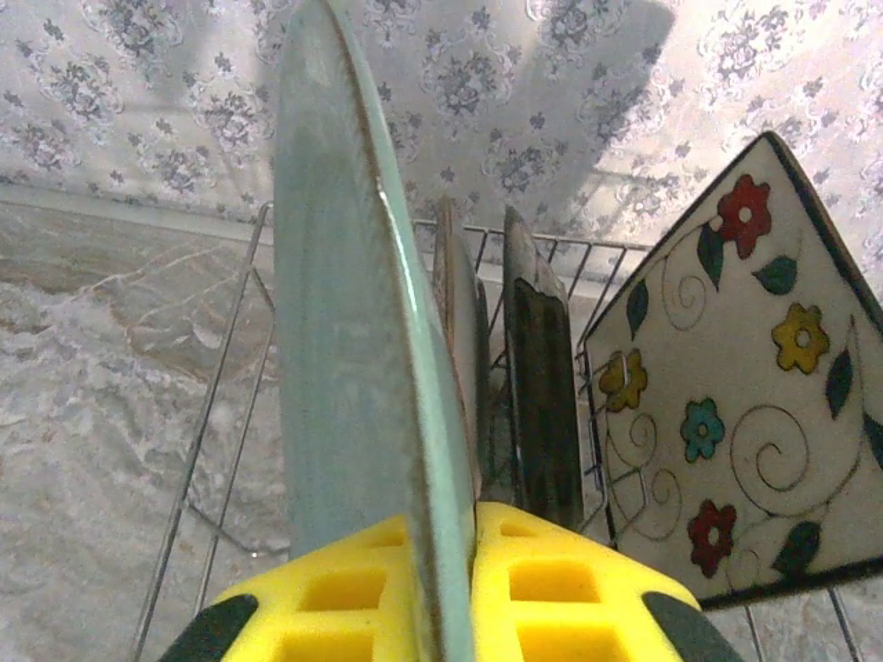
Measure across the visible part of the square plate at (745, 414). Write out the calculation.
Physical size ≈ 21.7 cm
Edges: (707, 190), (775, 592)
Apparent size = √((775 − 707)² + (592 − 190)²) = 408 px
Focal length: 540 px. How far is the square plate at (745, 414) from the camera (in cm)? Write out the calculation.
Distance from the camera = focal length × physical size ÷ apparent size = 540 × 21.7 ÷ 408 = 28.7 cm
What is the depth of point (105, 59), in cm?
38.8
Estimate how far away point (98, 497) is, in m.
0.35
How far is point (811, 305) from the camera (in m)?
0.24
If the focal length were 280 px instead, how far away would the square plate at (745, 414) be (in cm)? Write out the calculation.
Distance from the camera = focal length × physical size ÷ apparent size = 280 × 21.7 ÷ 408 = 14.9 cm
